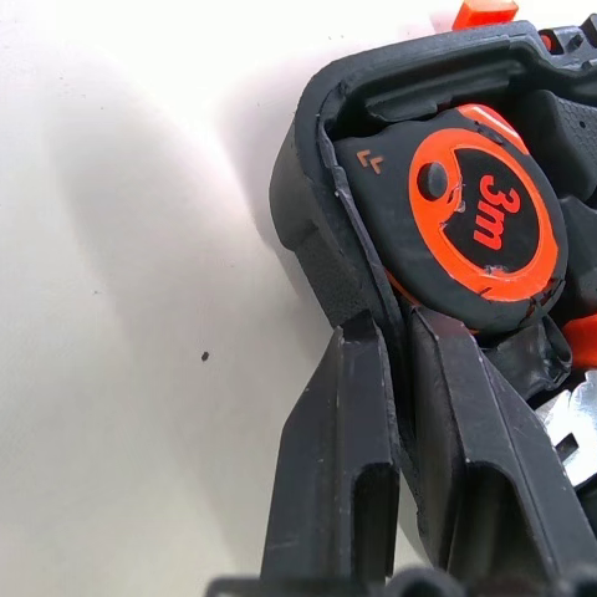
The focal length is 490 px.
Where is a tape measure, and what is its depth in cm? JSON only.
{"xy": [460, 212], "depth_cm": 11.3}
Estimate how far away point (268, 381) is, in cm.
11.4
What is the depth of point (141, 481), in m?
0.097
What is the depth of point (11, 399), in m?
0.092
